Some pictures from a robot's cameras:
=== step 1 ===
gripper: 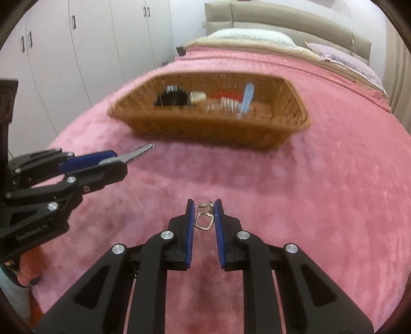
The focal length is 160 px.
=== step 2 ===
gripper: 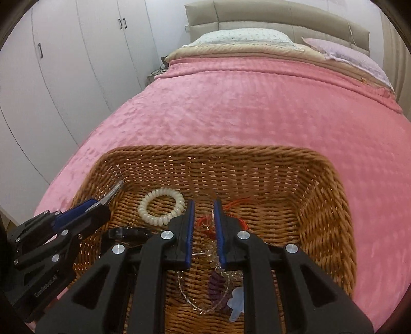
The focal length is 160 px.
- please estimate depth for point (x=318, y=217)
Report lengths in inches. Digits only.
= 4.6
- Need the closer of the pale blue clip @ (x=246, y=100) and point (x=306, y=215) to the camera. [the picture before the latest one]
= point (x=306, y=215)
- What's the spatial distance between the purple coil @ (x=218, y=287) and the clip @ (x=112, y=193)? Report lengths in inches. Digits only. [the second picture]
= 5.0
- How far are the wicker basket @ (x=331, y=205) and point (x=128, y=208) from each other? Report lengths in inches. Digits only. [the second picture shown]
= 9.1
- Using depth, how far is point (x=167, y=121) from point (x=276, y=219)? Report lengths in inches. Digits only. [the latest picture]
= 11.9
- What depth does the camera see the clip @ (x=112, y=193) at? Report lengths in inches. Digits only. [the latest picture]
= 5.1
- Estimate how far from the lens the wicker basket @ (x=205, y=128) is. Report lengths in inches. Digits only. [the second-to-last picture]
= 7.4
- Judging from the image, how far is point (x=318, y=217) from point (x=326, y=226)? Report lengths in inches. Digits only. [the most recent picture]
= 0.6
